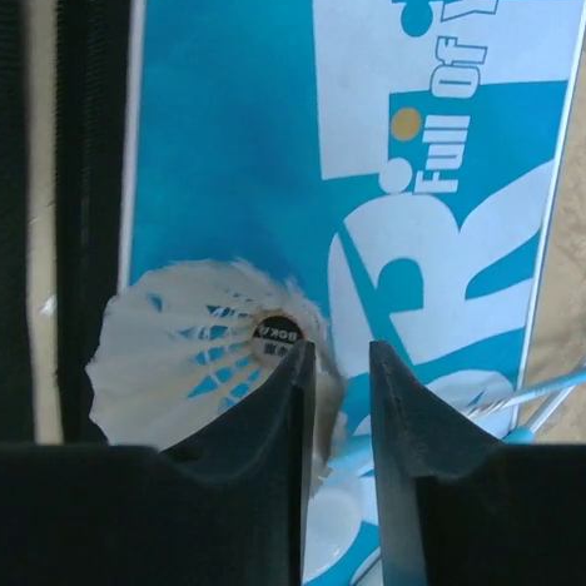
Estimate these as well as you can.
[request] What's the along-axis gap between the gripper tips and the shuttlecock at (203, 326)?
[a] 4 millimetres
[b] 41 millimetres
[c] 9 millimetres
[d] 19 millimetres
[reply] [d]
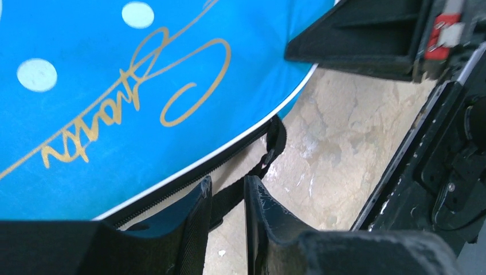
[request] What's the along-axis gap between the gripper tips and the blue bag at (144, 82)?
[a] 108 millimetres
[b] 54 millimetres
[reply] [b]
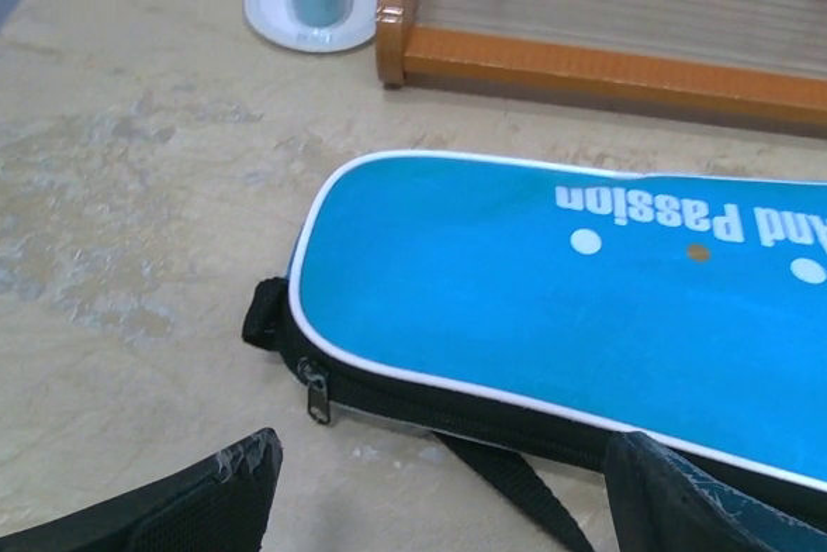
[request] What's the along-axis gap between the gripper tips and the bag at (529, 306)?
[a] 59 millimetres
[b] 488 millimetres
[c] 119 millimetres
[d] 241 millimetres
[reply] [a]
